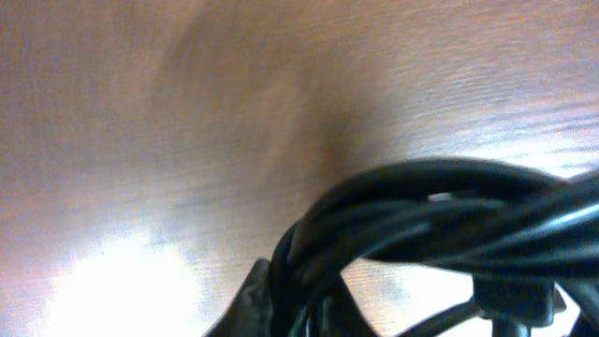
[INFO] depth reading for pixel 147,82: 115 mm
[INFO] depth reading for pixel 392,80: 115 mm
[INFO] true distance pixel 271,153 to pixel 147,82: 54 mm
[INFO] camera-nearest of pixel 307,316 and pixel 271,153: pixel 307,316
